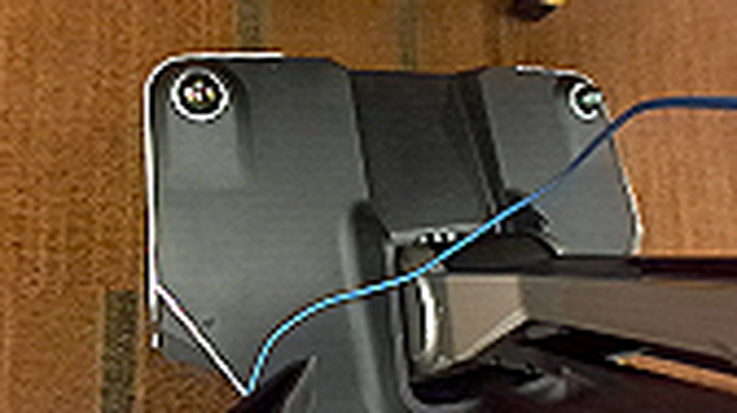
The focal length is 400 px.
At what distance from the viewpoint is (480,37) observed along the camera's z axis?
92.1 centimetres

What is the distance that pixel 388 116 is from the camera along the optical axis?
52.8 centimetres

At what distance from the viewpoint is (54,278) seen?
0.603 meters

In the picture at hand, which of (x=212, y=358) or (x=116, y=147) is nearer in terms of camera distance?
(x=212, y=358)

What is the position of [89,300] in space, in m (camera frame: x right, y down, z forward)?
(-0.430, 0.146, 0.614)

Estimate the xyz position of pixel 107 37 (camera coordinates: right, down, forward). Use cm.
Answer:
(-43.5, -28.3, 66.3)

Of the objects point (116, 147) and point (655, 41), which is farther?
point (655, 41)

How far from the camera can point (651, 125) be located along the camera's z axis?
1086 millimetres

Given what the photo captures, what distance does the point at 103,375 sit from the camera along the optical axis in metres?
0.611

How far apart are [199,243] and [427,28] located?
70.9 centimetres

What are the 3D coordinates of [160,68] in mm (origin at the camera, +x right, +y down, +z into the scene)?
(-218, -146, 417)

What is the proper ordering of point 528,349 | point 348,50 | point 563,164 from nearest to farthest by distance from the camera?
point 528,349 → point 563,164 → point 348,50

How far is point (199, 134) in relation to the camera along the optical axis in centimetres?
41.9

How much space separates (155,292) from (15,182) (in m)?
0.414

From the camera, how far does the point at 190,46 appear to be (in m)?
0.702

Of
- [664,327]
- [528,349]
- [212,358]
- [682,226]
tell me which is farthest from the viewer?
[682,226]

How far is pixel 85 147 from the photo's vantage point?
2.079ft

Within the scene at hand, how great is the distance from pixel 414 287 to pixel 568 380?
0.574ft

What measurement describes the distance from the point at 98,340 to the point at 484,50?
94.2 centimetres

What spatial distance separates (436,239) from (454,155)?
0.129m

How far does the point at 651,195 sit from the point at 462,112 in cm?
79.4

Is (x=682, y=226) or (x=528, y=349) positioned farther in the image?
(x=682, y=226)

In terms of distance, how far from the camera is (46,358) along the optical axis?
59.1 cm
